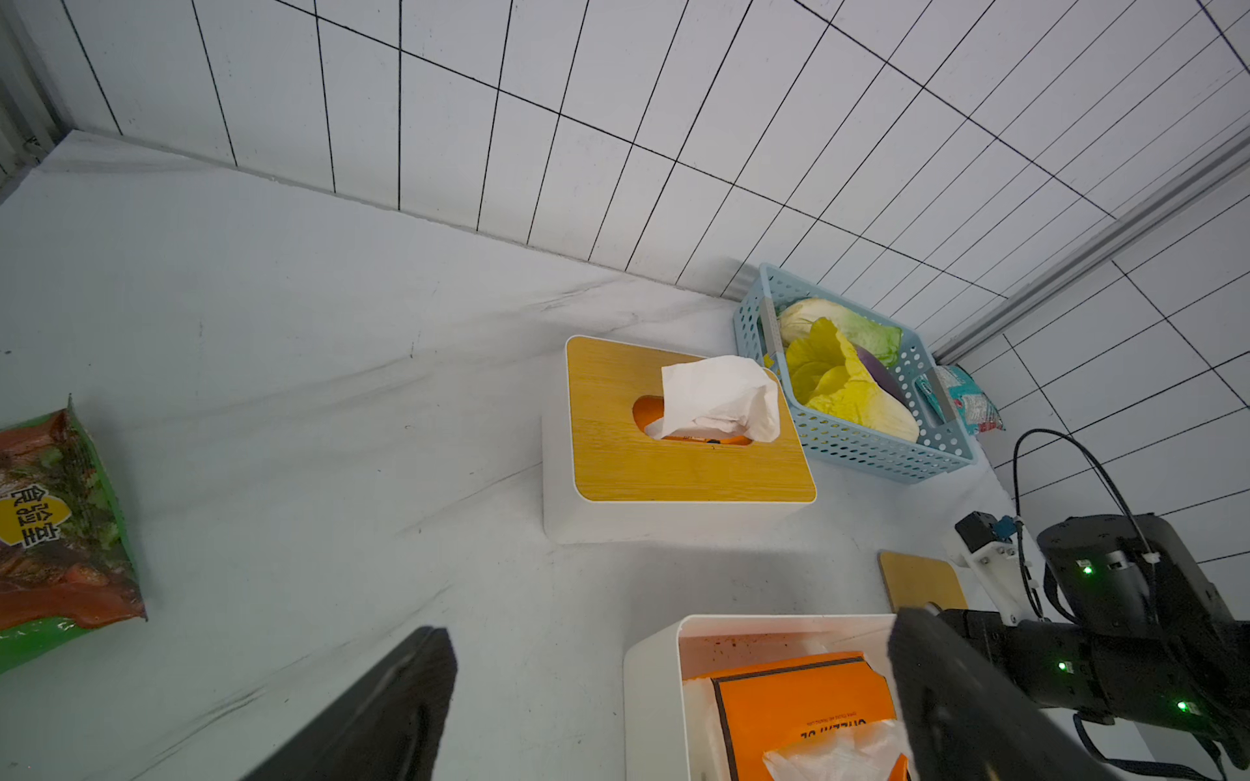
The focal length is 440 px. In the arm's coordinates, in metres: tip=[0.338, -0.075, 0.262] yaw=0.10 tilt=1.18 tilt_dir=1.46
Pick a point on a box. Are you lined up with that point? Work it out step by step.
Box: pixel (653, 703)
Where the gripper would land if it went straight down: (471, 715)
Gap right in the image: about 0.098 m
Gap up in the image: about 0.005 m
Image right, in the arm's axes = (cos(yaw), sin(yaw)) = (cos(0.10), sin(0.10)) = (0.995, 0.100)
Image up, in the arm's axes = (-sin(yaw), cos(yaw)) = (-0.100, 0.995)
Move = gap right * image right + gap up * image up = 0.098 * (0.995, 0.100) + 0.005 * (-0.100, 0.995) = (0.097, 0.015) m
New position = tip + move = (0.338, -0.075) + (0.097, 0.015) = (0.435, -0.060) m
Length of the move = sqrt(0.097^2 + 0.015^2) = 0.098 m
Lined up (within 0.02 m)? 0.098 >= 0.02, so no
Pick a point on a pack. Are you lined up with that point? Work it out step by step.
Pack: pixel (797, 703)
Where the gripper would land if it went straight down: (471, 715)
Gap right in the image: about 0.186 m
Gap up in the image: about 0.005 m
Image right, in the arm's axes = (cos(yaw), sin(yaw)) = (cos(0.10), sin(0.10)) = (0.995, 0.100)
Image up, in the arm's axes = (-sin(yaw), cos(yaw)) = (-0.100, 0.995)
Move = gap right * image right + gap up * image up = 0.186 * (0.995, 0.100) + 0.005 * (-0.100, 0.995) = (0.185, 0.024) m
New position = tip + move = (0.338, -0.075) + (0.185, 0.024) = (0.523, -0.051) m
Length of the move = sqrt(0.185^2 + 0.024^2) = 0.187 m
Lined up (within 0.02 m)? 0.187 >= 0.02, so no
